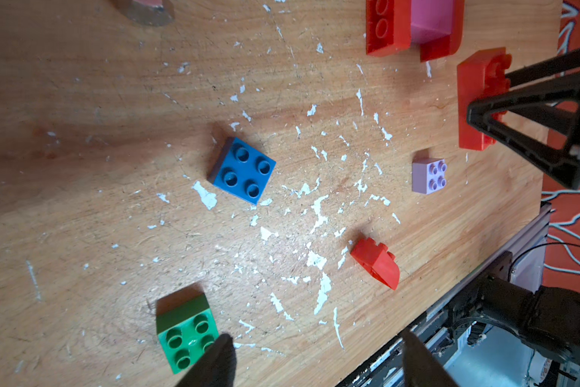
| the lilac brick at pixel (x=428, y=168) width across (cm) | 3.6 |
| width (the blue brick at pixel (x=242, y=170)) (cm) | 3.4 |
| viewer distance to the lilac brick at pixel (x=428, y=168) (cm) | 27.4 |
